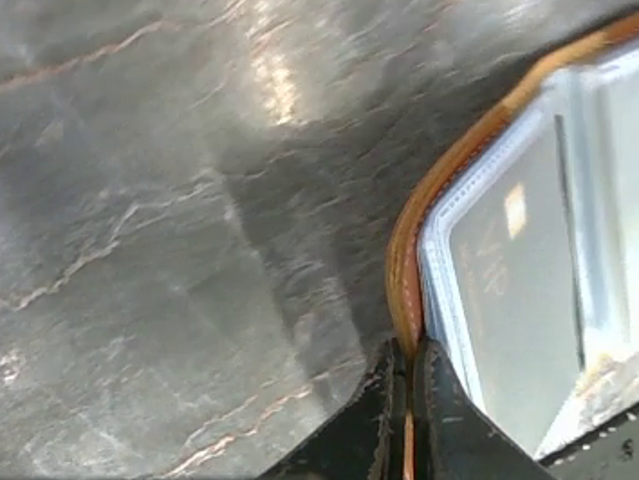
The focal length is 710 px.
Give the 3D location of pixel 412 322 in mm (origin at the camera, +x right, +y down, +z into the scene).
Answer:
(18, 16, 137)

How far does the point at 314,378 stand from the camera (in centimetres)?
18.0

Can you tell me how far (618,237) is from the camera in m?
0.176

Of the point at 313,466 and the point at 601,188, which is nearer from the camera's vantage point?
the point at 313,466

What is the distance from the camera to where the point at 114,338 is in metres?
0.157

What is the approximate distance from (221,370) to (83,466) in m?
0.036

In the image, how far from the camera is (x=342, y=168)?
0.536ft

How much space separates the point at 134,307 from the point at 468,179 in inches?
2.96

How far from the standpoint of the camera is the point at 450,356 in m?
0.140

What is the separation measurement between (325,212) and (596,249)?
7.3cm

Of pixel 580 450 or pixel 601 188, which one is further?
pixel 580 450

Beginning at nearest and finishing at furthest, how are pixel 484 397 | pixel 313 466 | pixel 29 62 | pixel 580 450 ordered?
1. pixel 313 466
2. pixel 29 62
3. pixel 484 397
4. pixel 580 450

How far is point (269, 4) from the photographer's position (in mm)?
145

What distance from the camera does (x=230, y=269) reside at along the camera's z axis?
161 millimetres

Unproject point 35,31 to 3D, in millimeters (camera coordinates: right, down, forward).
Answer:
(-49, -36, 133)

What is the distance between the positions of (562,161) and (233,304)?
0.086 metres

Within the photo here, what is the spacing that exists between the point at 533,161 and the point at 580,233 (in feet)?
0.110

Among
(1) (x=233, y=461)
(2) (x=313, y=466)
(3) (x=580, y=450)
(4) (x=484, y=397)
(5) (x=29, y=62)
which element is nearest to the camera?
(2) (x=313, y=466)

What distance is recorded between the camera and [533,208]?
0.156 m

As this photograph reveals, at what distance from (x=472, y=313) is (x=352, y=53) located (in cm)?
6.2

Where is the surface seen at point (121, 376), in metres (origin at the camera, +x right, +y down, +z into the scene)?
(-0.043, 0.030, 0.160)

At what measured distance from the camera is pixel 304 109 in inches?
6.12
